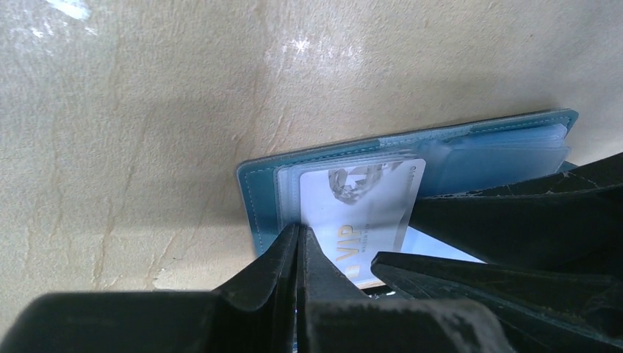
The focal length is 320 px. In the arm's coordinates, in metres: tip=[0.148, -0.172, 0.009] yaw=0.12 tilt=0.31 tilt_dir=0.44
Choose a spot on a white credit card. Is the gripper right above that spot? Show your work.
White credit card: pixel (358, 198)
Spot straight below the gripper: (295, 220)
Offset right in the image: about 0.027 m
Offset up in the image: about 0.016 m
Image right, in the arm's axes = (cos(yaw), sin(yaw)) = (cos(0.12), sin(0.12)) = (0.993, 0.120)
Image up, in the arm's axes = (-sin(yaw), cos(yaw)) = (-0.120, 0.993)
Move = offset right * image right + offset up * image up = 0.027 * (0.993, 0.120) + 0.016 * (-0.120, 0.993) = (0.025, 0.019) m
Goal = tip + move = (0.148, -0.172) + (0.025, 0.019) = (0.173, -0.153) m
Distance to move = sqrt(0.025^2 + 0.019^2) = 0.031 m
Lined up (within 0.02 m)? 0.031 >= 0.02, so no
